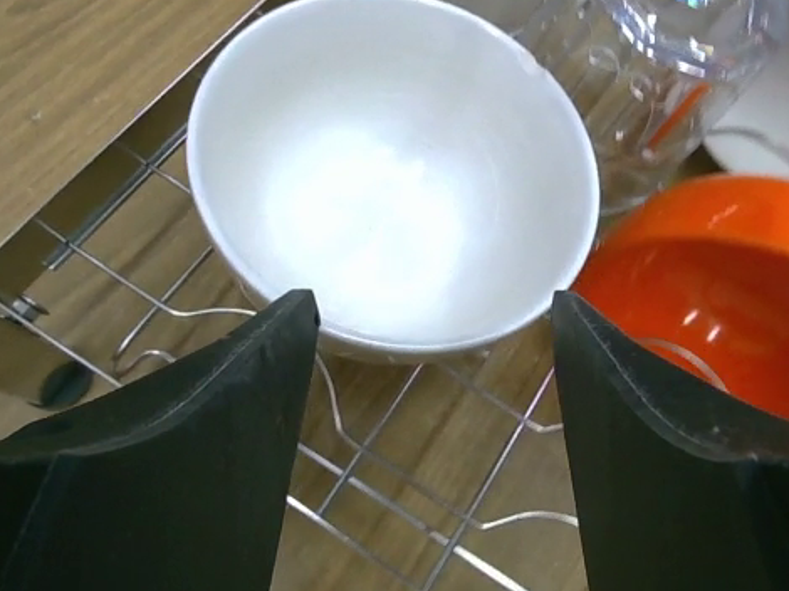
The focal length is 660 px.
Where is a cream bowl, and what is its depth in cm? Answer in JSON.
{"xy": [391, 165], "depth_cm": 22.5}
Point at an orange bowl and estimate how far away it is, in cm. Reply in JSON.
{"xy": [756, 274], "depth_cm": 22.5}
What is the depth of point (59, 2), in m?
0.30
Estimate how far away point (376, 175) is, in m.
0.22
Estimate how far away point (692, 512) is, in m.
0.06
